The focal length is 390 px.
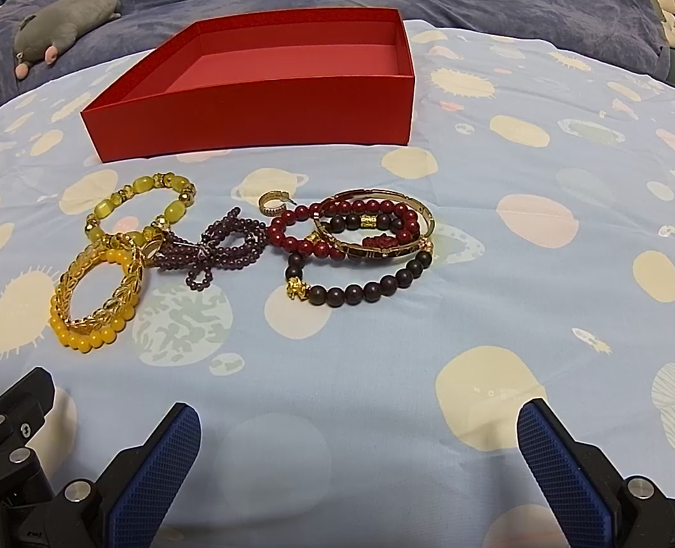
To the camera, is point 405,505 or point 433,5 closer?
point 405,505

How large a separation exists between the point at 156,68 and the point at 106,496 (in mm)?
383

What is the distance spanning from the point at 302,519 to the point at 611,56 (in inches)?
48.81

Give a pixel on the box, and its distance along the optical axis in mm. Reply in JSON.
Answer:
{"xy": [256, 113], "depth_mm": 237}

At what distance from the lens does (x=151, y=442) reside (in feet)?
0.285

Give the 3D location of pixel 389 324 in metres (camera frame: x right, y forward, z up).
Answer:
(0.021, 0.162, -0.021)

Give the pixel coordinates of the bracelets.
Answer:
(243, 253)

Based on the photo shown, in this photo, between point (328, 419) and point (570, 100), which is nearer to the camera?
point (328, 419)

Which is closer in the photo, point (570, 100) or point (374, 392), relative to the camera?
point (374, 392)

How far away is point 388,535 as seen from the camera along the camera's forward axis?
10.7 cm

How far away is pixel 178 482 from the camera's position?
94mm

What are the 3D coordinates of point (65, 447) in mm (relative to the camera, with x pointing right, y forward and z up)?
(-119, 127, -72)

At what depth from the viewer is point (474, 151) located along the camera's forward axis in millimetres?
244

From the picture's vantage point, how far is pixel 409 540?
10.5 cm

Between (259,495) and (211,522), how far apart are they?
0.020 meters

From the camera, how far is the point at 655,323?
15.0cm

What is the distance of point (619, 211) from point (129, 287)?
0.947 feet

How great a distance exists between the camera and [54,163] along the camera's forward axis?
0.935 ft

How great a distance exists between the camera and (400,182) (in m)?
0.224
